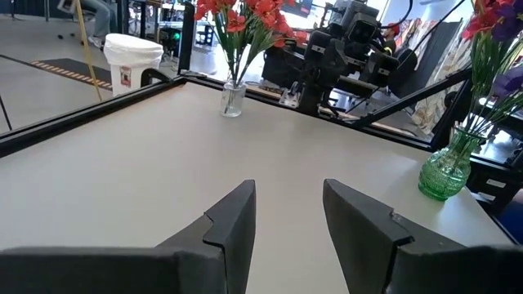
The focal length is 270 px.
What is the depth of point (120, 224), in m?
0.28
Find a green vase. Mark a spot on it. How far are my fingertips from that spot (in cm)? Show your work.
Where the fingertips would meet: at (288, 196), depth ≈ 11.0 cm
Green vase: at (445, 168), depth ≈ 46.6 cm
Forward = object depth - fingertip depth = 46.6 - 11.0 = 35.6 cm
Right of the fingertips ≈ 31.3 cm
Down from the fingertips ≈ 1.4 cm
Straight-line distance = √(forward² + right² + down²) = √(35.6² + 31.3² + 1.4²) = 47.4 cm
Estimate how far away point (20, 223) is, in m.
0.25
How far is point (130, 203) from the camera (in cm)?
30.2
